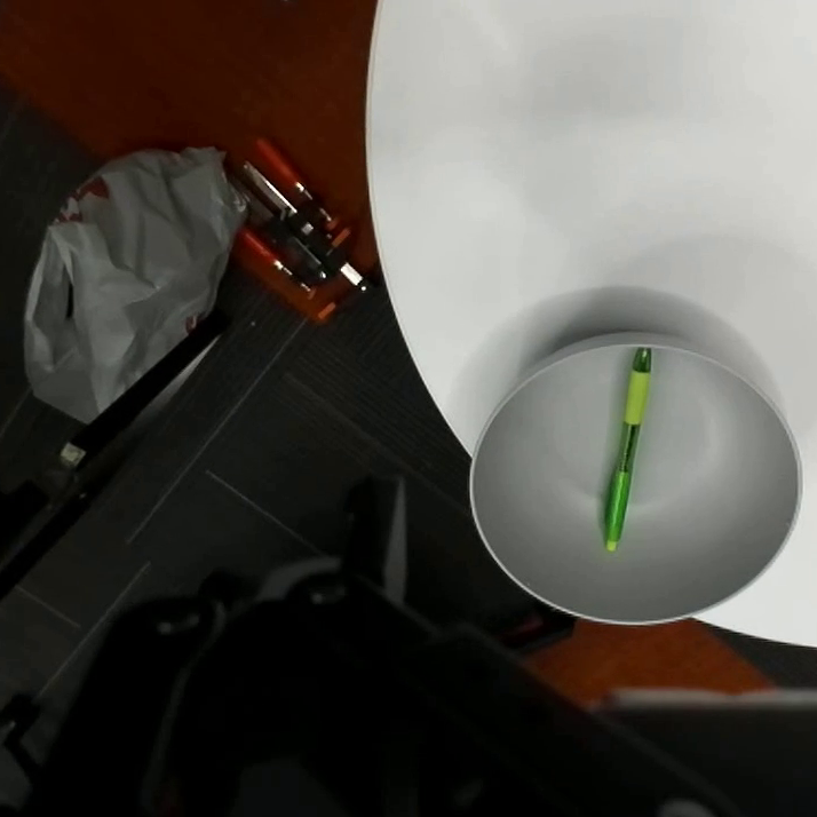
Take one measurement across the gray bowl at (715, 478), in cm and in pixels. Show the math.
Real span ≈ 16.4 cm
Opposite edges: (553, 605), (716, 362)
Span in the image = √((716 - 553)² + (605 - 362)²) = 293 px
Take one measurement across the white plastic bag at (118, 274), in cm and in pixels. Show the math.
Real span ≈ 37.5 cm
Opposite edges: (28, 373), (221, 165)
Span in the image = √((221 - 28)² + (373 - 165)²) = 284 px
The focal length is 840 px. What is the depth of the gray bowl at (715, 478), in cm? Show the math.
Distance = focal length · real span / span in the image = 840 · 16.4 / 293 = 47.0 cm
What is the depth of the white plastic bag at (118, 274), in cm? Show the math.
Distance = focal length · real span / span in the image = 840 · 37.5 / 284 = 110.9 cm
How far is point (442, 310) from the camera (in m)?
0.475
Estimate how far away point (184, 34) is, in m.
1.142
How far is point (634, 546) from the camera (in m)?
0.510
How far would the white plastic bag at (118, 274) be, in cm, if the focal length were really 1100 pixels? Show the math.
Distance = focal length · real span / span in the image = 1100 · 37.5 / 284 = 145.2 cm
